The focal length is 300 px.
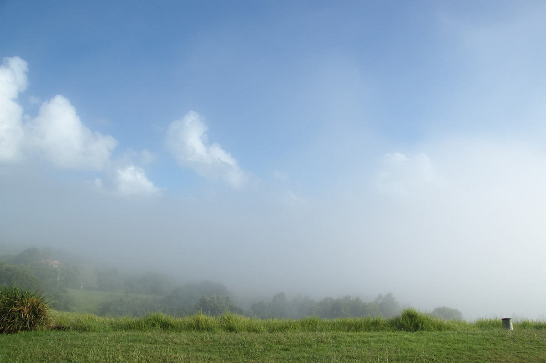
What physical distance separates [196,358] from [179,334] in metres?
3.45

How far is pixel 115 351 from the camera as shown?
25.9ft

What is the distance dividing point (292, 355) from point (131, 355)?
400 cm

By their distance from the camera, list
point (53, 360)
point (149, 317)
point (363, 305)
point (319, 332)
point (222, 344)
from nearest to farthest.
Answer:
point (53, 360) → point (222, 344) → point (319, 332) → point (149, 317) → point (363, 305)

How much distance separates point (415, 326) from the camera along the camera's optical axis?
11.9 metres

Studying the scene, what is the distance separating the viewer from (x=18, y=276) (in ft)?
155

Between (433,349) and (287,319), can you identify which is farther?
(287,319)

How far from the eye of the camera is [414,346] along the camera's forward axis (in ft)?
27.9

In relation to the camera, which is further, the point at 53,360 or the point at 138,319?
the point at 138,319

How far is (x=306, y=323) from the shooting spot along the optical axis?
1229 cm

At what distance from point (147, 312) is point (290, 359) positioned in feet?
25.9

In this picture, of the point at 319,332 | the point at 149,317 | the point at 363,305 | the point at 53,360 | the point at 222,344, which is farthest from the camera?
the point at 363,305

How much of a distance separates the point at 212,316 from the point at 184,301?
72671mm

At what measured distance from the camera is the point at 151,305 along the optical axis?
76.0 meters

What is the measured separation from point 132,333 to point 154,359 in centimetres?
386

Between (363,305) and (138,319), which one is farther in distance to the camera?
(363,305)

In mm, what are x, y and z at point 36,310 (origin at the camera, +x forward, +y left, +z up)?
(11227, 8750, -4758)

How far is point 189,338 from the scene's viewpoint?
964 centimetres

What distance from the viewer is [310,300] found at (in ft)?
212

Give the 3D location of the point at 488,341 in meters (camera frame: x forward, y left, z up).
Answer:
(9.09, -6.47, -4.79)

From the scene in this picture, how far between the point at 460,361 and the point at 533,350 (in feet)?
8.66

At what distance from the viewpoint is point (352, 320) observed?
501 inches

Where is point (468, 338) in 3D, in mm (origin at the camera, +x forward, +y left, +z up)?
(9594, -6197, -4959)
